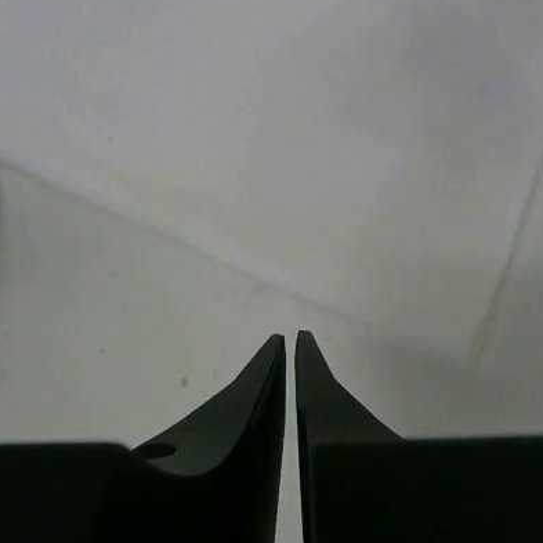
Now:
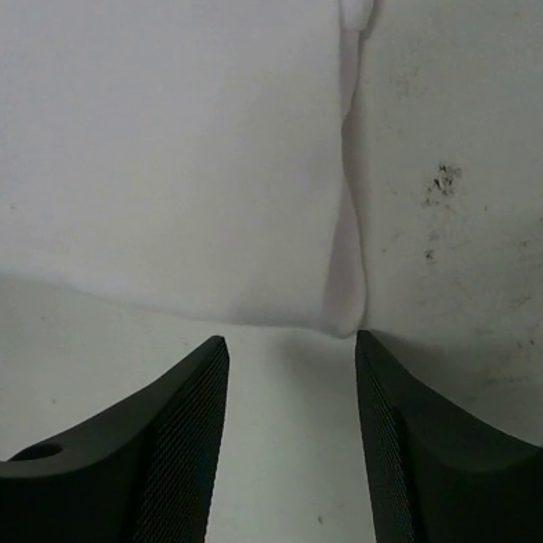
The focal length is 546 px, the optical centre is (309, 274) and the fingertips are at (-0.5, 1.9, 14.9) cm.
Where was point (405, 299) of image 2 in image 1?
[533, 344]
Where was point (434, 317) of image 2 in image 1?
out of view
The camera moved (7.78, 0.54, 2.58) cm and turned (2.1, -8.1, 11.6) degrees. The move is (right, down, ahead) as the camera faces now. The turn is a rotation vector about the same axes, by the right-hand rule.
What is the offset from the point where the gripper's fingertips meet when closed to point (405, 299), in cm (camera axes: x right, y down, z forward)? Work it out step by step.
In image 1: (533, 344)
Lens distortion: small
Without the rotation = (533, 344) rotated by (-2.1, 8.1, -11.6) degrees = (643, 312)
Shift in x = 643 − 405 = 238 px
Pixels from centre = 643 − 309 = 334 px
Depth = (focal length × move right − pixels from centre × move ahead) ÷ shift = (546 × 7.78 − 334 × 2.58) ÷ 238 = (4247.88 − 861.72) ÷ 238 = 3386.16 ÷ 238 = 14.2 cm
Right of the camera = (x − centre x) × depth ÷ focal length = (405 − 309) × 14.2 ÷ 546 = 2.5 cm
Down from the camera = (y − centre y) × depth ÷ focal length = (299 − 274) × 14.2 ÷ 546 = 0.7 cm
From the fingertips = (right, down, depth) − fingertips = (2.5, 0.7, 14.2) − (-0.5, 1.9, 14.9) = (3.0, -1.2, -0.7) cm
If I closed now, would that point be between the fingertips? maybe
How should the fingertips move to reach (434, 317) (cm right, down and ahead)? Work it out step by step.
In image 1: out of view, so can't triangulate
Depth ≈ 13.5 cm
Right of the camera = (x − centre x) × depth ÷ focal length = (434 − 309) × 13.5 ÷ 546 = 3.1 cm
Down from the camera = (y − centre y) × depth ÷ focal length = (317 − 274) × 13.5 ÷ 546 = 1.1 cm
From the fingertips = (right, down, depth) − fingertips = (3.1, 1.1, 13.5) − (-0.5, 1.9, 14.9) = (3.6, -0.8, -1.4) cm
If I closed now, would that point be between the fingertips? maybe
